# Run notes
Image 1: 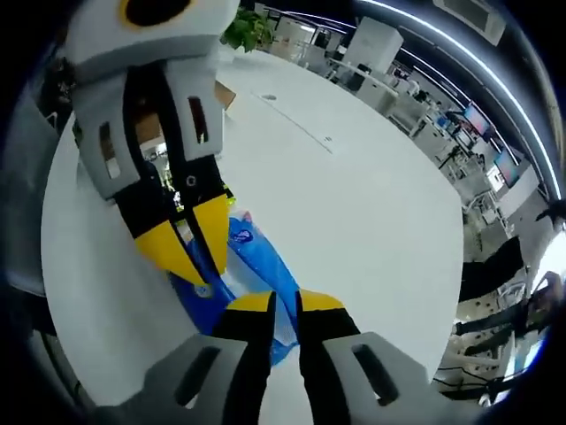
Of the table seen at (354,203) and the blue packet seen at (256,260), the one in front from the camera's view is the blue packet.
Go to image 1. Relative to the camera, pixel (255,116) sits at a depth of 36.8 cm.
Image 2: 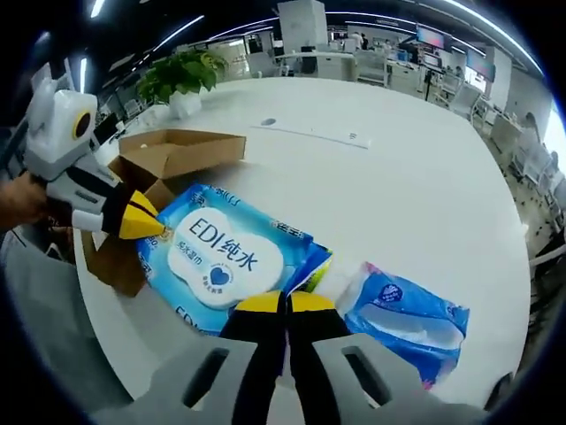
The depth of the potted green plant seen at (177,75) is 46.1 cm.
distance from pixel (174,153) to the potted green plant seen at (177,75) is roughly 56.1 cm
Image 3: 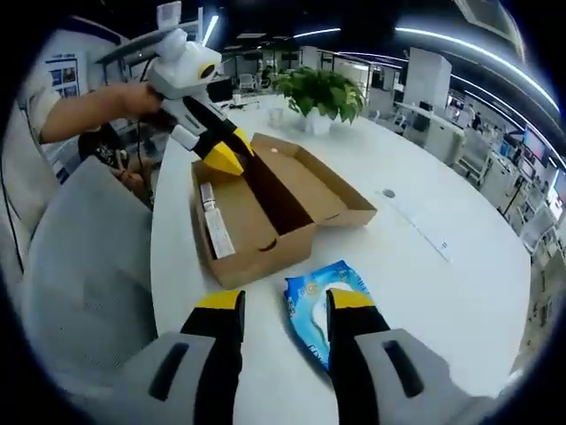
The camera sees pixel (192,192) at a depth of 45.5 cm.
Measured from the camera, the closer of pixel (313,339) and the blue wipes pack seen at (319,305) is pixel (313,339).
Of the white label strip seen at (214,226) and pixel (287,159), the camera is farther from pixel (287,159).
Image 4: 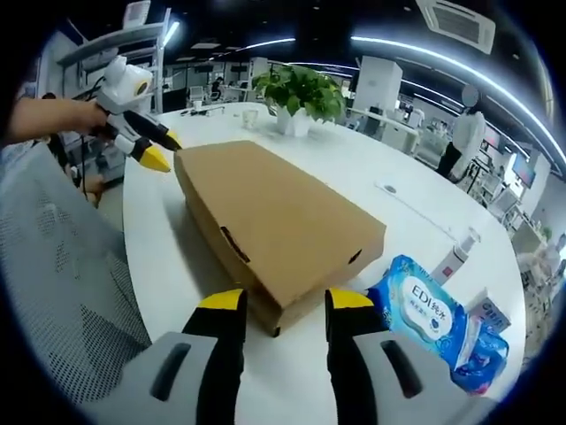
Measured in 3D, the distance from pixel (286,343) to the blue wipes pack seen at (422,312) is 16.7 cm.
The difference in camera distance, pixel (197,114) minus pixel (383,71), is -257.1 cm.
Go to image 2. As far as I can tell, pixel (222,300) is 11.6 cm from the camera.
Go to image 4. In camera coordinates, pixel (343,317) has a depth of 7.6 cm.
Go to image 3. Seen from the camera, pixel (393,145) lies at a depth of 73.7 cm.
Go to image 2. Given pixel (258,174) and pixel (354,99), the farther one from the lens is pixel (354,99).
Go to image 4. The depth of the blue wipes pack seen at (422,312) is 15.5 cm.
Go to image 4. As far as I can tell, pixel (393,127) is 243.9 cm from the camera.
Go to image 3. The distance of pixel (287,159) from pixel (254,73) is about 644.3 cm.
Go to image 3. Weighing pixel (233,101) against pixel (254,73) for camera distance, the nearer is pixel (233,101).
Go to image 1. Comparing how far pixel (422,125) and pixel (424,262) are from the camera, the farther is pixel (422,125).
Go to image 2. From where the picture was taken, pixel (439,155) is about 29.4 cm away.
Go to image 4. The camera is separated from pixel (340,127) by 104.6 cm.
